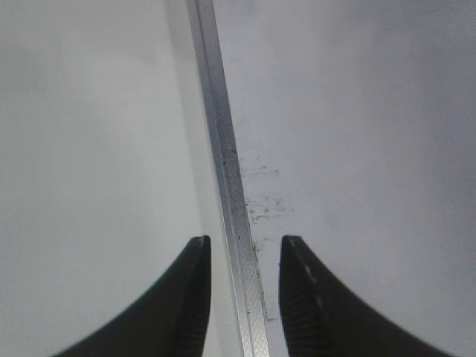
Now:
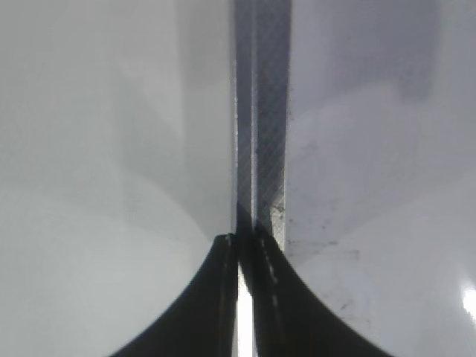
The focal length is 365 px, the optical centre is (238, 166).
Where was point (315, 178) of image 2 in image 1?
[250, 135]
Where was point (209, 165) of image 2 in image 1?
[197, 138]
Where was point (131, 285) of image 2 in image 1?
[163, 211]
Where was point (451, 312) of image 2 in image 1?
[342, 205]
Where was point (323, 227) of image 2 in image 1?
[259, 161]
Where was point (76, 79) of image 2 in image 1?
[132, 104]
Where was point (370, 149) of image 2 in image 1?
[274, 118]
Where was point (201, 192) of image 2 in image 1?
[195, 153]
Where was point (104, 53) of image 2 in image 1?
[144, 91]
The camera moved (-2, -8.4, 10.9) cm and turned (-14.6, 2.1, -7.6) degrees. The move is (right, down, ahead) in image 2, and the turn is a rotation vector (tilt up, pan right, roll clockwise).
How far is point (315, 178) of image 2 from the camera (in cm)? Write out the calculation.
In image 1: (250, 135)
Lens distortion: small
With the camera's turn undone = (250, 135) rotated by (14.6, -2.1, 7.6) degrees = (248, 39)
Shift in y = 39 - 178 = -139 px
Pixels from centre = 39 - 166 = -127 px
Depth = (focal length * move down - pixels from centre * move ahead) / shift = (365 * (-8.4) - (-127) * 10.9) / (-139) = (-3066 - (-1384.3)) / (-139) = -1681.7 / (-139) = 12.1 cm
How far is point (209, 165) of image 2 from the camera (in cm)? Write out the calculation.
In image 1: (197, 138)
Lens distortion: small
With the camera's turn undone = (197, 138) rotated by (14.6, -2.1, 7.6) degrees = (191, 34)
Shift in y = 34 - 165 = -131 px
Pixels from centre = 34 - 166 = -132 px
Depth = (focal length * move down - pixels from centre * move ahead) / shift = (365 * (-8.4) - (-132) * 10.9) / (-131) = (-3066 - (-1438.8)) / (-131) = -1627.2 / (-131) = 12.4 cm
